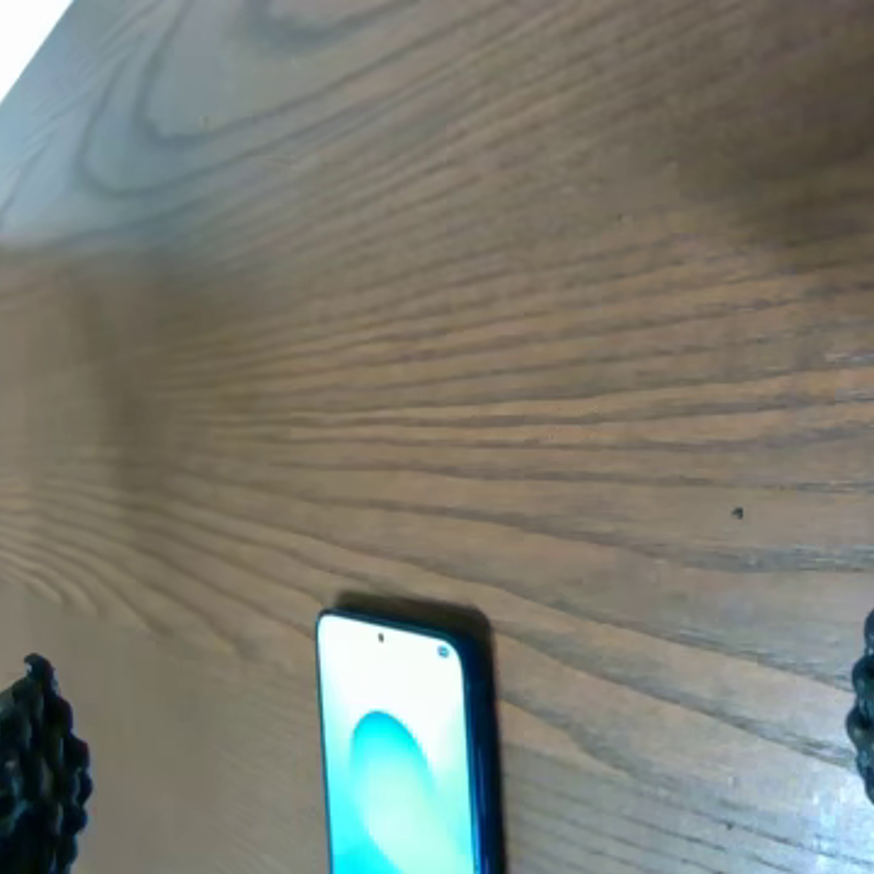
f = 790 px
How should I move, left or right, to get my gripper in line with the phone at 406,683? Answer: Left
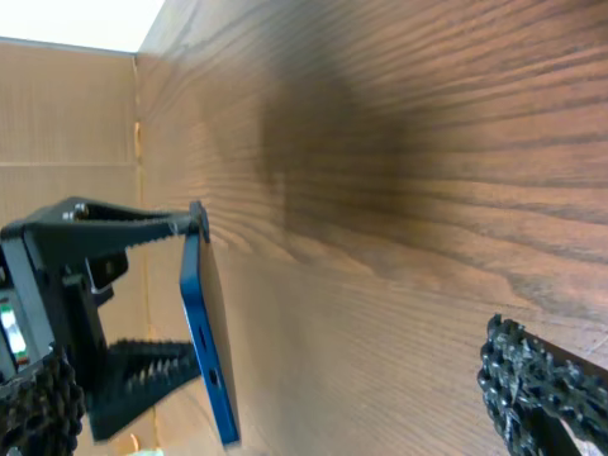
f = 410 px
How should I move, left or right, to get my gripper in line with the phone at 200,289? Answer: Left
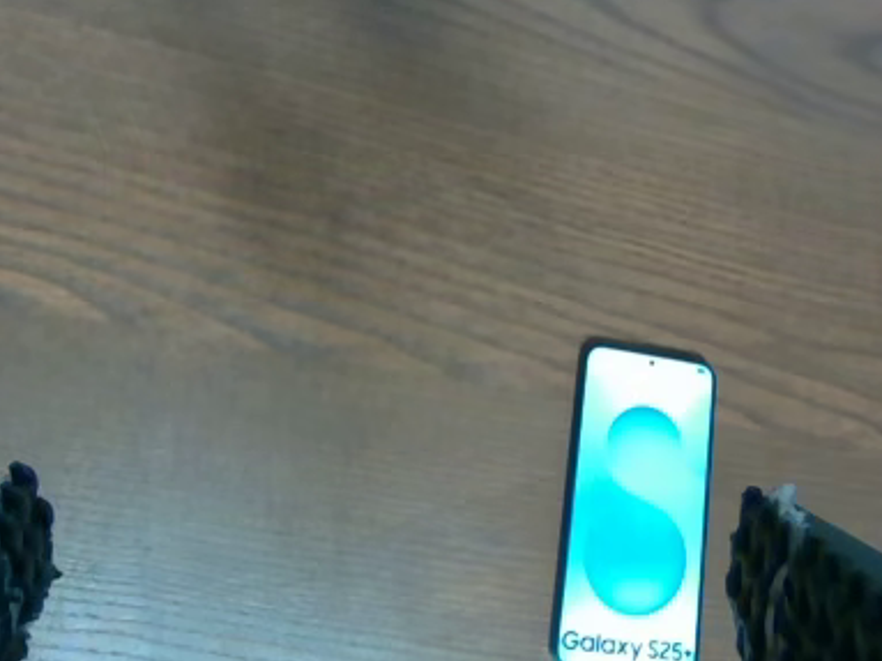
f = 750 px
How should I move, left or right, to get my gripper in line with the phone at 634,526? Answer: Right
